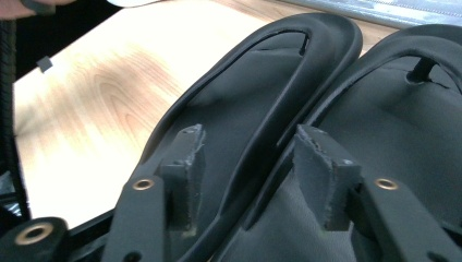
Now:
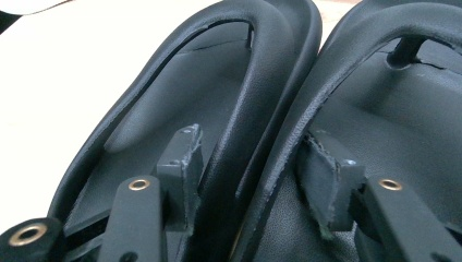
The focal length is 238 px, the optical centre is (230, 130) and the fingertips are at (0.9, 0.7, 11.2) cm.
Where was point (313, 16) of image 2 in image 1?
[355, 37]
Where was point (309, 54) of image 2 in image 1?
[347, 62]
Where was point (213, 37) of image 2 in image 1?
[279, 42]
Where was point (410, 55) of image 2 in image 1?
[424, 74]
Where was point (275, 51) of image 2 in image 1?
[320, 54]
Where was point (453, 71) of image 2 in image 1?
[455, 90]
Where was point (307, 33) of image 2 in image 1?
[349, 48]
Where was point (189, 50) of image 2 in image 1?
[258, 49]
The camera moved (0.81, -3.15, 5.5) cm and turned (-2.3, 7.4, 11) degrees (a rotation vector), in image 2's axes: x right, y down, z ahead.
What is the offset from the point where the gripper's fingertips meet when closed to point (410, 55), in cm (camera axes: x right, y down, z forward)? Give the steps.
Match in image 1: (424, 74)
Lens distortion: small
Corrected for the turn = (424, 74) rotated by (2.3, -7.4, -11) degrees = (366, 38)
Disparity in x = 366 - 410 = -44 px
Pixels from centre = 366 - 230 = 136 px
Depth = (focal length * move right - pixels from centre * move ahead) / disparity = (238 * 0.81 - 136 * 5.5) / (-44) = (192.78 - 748) / (-44) = -555.22 / (-44) = 12.6 cm
Right of the camera = (x - centre x) * depth / focal length = (410 - 230) * 12.6 / 238 = 9.5 cm
Down from the camera = (y - centre y) * depth / focal length = (55 - 130) * 12.6 / 238 = -4.0 cm
From the fingertips = (right, down, depth) - fingertips = (9.5, -4.0, 12.6) - (0.9, 0.7, 11.2) = (8.6, -4.7, 1.4) cm
Between the fingers? no
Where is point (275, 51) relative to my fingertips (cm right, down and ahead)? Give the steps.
Match in image 1: (320, 54)
Lens distortion: small, but the shift is too small to rely on once the turn is undone
Depth by eye: about 10.2 cm
Right of the camera = (x - centre x) * depth / focal length = (275 - 230) * 10.2 / 238 = 1.9 cm
Down from the camera = (y - centre y) * depth / focal length = (51 - 130) * 10.2 / 238 = -3.4 cm
From the fingertips = (right, down, depth) - fingertips = (1.9, -3.4, 10.2) - (0.9, 0.7, 11.2) = (1.0, -4.1, -1.0) cm
Between the fingers? no
